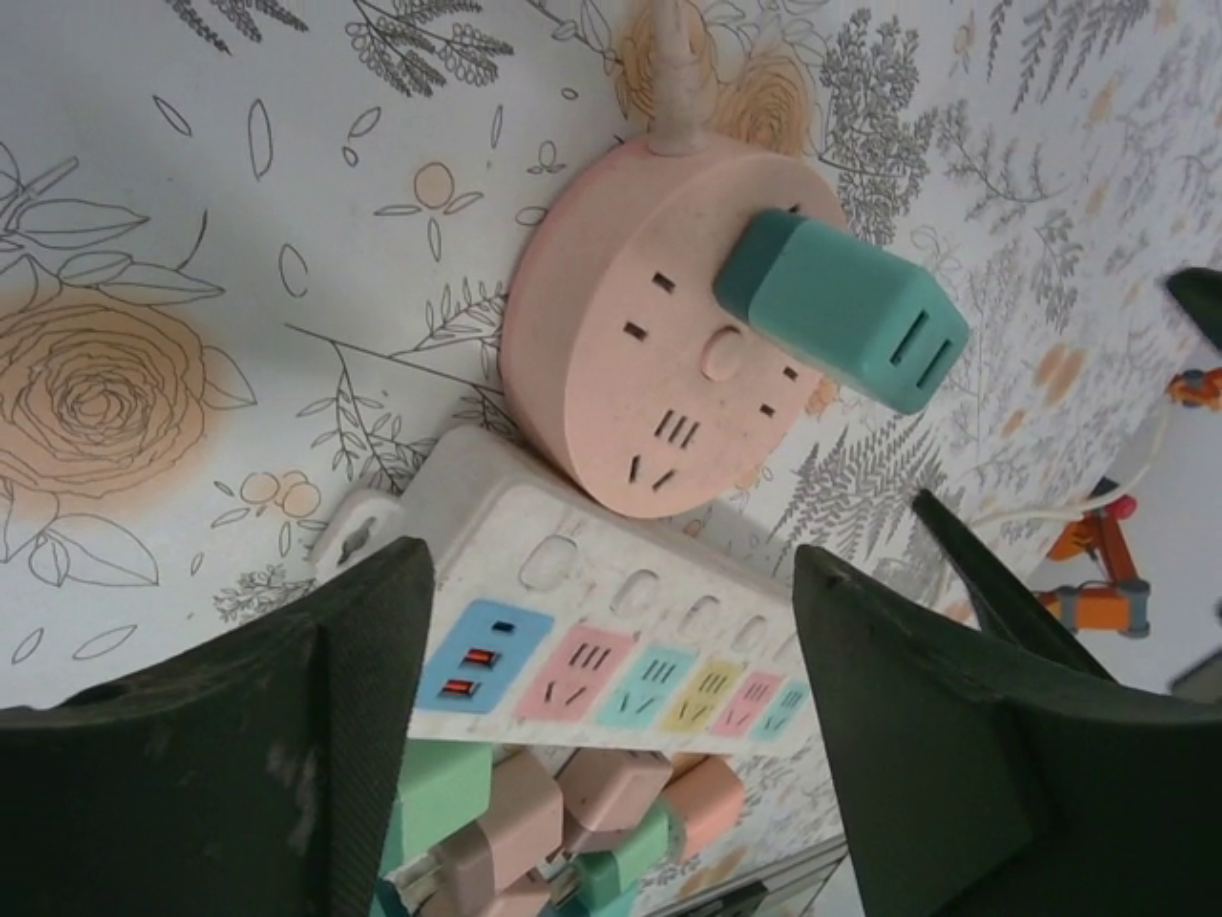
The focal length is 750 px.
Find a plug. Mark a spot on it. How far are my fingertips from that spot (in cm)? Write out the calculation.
Where the fingertips would meet: at (610, 554), depth ≈ 14.9 cm
Plug: at (841, 308), depth ≈ 15.6 cm
Forward = object depth - fingertip depth = 15.6 - 14.9 = 0.7 cm
Right of the fingertips ≈ 4.8 cm
Down from the fingertips ≈ -5.0 cm
Straight-line distance = √(forward² + right² + down²) = √(0.7² + 4.8² + (-5.0)²) = 7.0 cm
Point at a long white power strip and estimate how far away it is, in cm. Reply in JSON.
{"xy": [575, 575], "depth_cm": 20.1}
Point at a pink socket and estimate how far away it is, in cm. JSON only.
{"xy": [659, 365], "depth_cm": 18.3}
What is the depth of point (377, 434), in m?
0.178
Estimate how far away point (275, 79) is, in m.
0.129
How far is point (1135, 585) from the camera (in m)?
0.684
